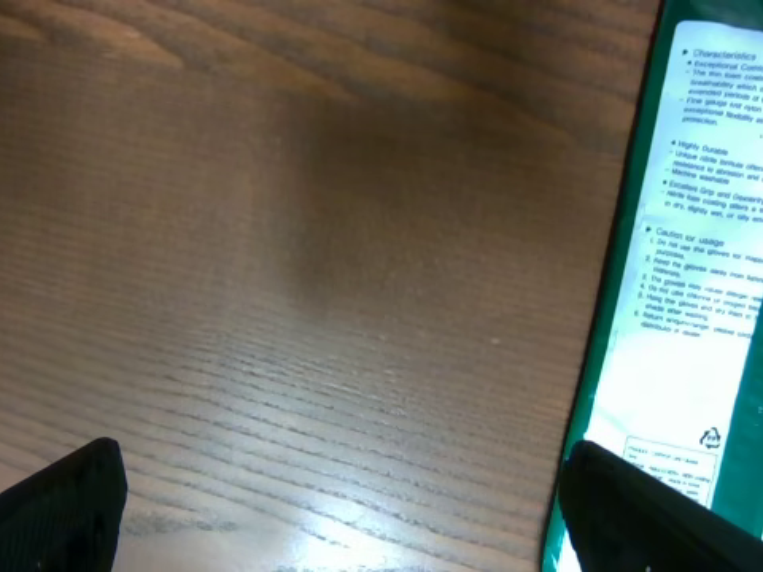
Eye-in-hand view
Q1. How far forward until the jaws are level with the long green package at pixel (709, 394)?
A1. 83 mm

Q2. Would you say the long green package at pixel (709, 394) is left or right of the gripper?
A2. Right

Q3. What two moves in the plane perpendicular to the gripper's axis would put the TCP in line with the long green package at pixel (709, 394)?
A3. Right by 139 mm and down by 47 mm

